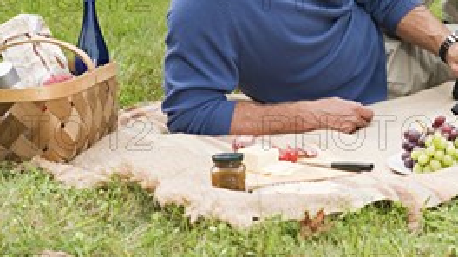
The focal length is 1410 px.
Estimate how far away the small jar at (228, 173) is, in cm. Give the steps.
Edge pixels: (229, 151), (229, 190)
Physical size across the view ≈ 12.3 cm
Apparent size = 190 - 151 = 39 px
Depth = focal length * physical size / apparent size = 1410 * 12.3 / 39 = 444.7 cm
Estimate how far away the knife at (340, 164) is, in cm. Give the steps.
Edge pixels: (296, 162), (374, 168)
Physical size across the view ≈ 25.7 cm
Apparent size = sqrt((374 - 296)^2 + (168 - 162)^2) = 78 px
Depth = focal length * physical size / apparent size = 1410 * 25.7 / 78 = 464.6 cm
